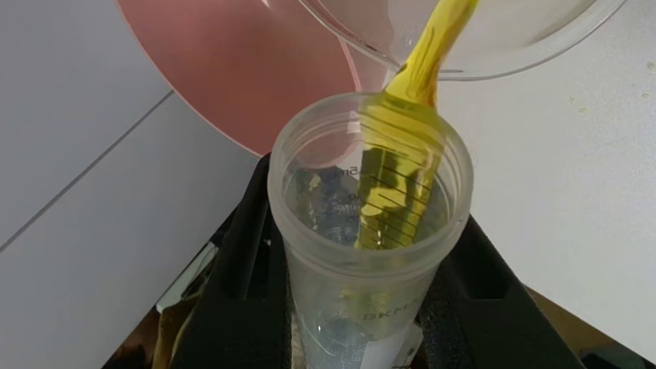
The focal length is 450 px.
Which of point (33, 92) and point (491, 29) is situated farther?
point (33, 92)

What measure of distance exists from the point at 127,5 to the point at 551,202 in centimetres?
26.2

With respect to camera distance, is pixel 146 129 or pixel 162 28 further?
pixel 146 129

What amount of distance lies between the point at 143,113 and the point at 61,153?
8.1 cm

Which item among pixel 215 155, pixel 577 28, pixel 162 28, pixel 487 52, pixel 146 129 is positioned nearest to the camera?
pixel 577 28

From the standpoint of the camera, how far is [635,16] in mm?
168

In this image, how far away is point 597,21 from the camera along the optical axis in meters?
0.18

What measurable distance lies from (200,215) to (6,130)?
0.31m

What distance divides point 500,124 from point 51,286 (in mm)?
383

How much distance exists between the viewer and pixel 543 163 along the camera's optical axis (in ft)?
0.81

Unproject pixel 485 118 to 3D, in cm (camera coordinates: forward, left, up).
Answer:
(24.6, -8.6, 3.6)

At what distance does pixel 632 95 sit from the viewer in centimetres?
19.1

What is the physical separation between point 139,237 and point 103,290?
6.4 centimetres

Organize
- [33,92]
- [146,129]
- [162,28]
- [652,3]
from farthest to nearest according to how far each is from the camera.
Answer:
1. [146,129]
2. [33,92]
3. [162,28]
4. [652,3]

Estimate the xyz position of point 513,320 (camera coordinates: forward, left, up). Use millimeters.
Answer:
(75, -31, -23)

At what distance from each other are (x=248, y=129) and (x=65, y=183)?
17.7cm

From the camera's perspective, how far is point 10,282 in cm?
33.4

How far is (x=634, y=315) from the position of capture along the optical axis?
30.6 centimetres

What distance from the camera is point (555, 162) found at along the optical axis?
242 mm

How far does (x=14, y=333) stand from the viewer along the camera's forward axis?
363 mm

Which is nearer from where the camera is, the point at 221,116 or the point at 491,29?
the point at 491,29

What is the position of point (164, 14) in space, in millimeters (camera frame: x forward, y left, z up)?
(240, 91, 94)

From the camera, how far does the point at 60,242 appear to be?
1.189ft
